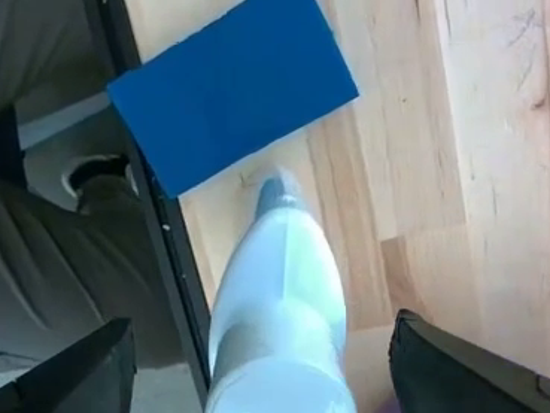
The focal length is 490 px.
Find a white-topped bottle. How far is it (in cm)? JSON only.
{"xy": [280, 342], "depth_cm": 8.9}
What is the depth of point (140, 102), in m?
0.23
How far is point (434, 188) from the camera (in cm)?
24.2
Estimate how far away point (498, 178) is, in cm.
23.7
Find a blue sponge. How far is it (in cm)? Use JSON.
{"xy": [233, 90], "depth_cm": 22.8}
